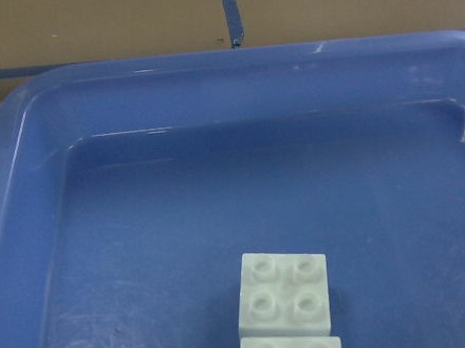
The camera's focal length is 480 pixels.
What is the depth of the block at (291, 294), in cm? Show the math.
Physical size ≈ 3.1 cm
Opposite edges: (240, 294), (327, 294)
Size in pixels = 327 − 240 = 87 px
Distance from the camera = focal length × physical size / size in pixels = 480 × 3.1 / 87 = 17.1 cm
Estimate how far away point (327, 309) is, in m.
0.170
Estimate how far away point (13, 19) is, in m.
0.341
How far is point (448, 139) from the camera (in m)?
0.253
